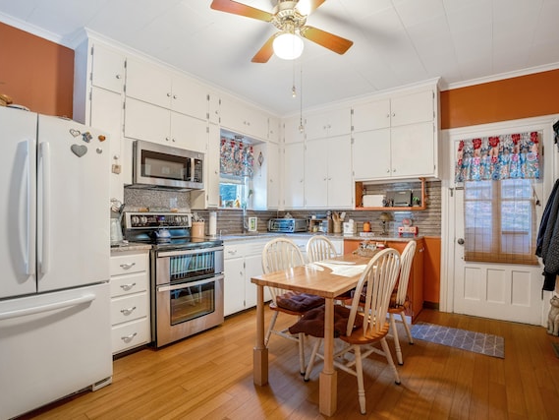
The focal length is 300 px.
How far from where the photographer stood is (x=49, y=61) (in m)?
2.68

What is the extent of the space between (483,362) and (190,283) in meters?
2.58

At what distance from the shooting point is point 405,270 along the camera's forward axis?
2209mm

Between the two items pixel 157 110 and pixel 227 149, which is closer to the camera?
pixel 157 110

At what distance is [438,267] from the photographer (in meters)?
3.56

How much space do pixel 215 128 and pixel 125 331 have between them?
7.72 feet

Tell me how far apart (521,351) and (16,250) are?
376cm

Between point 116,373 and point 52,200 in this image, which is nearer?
point 52,200

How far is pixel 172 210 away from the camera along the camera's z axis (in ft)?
11.0

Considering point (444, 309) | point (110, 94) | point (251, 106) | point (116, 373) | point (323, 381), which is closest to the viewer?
point (323, 381)

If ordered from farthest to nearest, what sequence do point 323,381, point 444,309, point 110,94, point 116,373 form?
point 444,309 → point 110,94 → point 116,373 → point 323,381

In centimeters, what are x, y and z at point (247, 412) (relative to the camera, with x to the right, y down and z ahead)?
(-19, 120, 179)

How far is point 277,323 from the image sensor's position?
10.5 ft

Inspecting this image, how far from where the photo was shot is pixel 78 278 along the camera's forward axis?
79.5 inches

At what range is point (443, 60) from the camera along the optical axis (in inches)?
116

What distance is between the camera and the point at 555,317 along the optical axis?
2.75 meters

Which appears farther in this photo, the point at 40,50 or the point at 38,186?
the point at 40,50

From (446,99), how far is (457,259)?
194 centimetres

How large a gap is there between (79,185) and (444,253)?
370 cm

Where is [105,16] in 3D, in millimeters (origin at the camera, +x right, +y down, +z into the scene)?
(-1353, -1514, 2402)

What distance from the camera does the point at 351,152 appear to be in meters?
4.03

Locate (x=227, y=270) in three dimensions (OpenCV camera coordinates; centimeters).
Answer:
(-57, 68, 336)

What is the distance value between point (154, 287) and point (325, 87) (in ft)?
9.47
